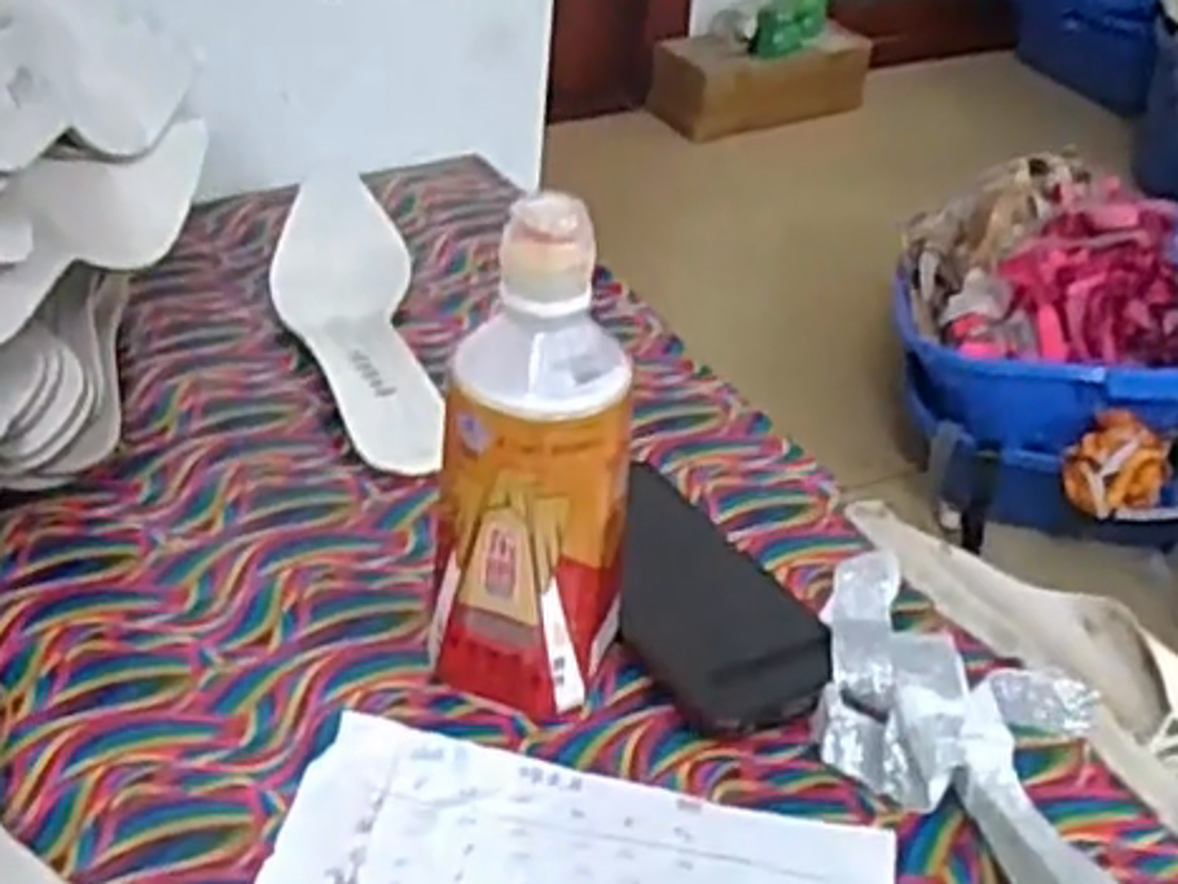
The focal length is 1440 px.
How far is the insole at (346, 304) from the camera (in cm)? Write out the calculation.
Opposite edges: (326, 170), (395, 474)
Physical size: about 16.5 cm
Size in the image = sqrt((395 - 326)^2 + (474 - 170)^2) = 312 px
Depth = focal length * physical size / size in the image = 1440 * 16.5 / 312 = 76.2 cm
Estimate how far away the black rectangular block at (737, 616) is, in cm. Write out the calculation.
Opposite edges: (627, 493), (827, 681)
Physical size: about 11.6 cm
Size in the image = sqrt((827 - 627)^2 + (681 - 493)^2) = 274 px
Depth = focal length * physical size / size in the image = 1440 * 11.6 / 274 = 61.0 cm
